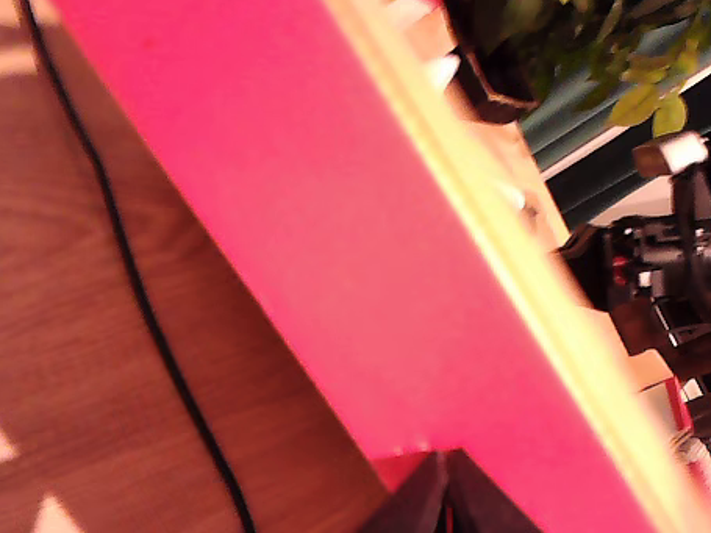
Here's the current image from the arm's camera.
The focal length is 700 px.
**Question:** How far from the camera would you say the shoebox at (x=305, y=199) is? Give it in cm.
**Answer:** 13.1

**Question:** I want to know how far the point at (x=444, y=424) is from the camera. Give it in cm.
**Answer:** 13.4

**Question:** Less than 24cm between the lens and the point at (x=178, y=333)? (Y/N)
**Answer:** N.

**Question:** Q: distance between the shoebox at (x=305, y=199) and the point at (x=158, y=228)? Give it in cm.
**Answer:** 26.9

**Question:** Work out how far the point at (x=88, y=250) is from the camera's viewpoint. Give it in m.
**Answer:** 0.349

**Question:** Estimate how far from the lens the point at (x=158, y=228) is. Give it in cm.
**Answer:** 38.4

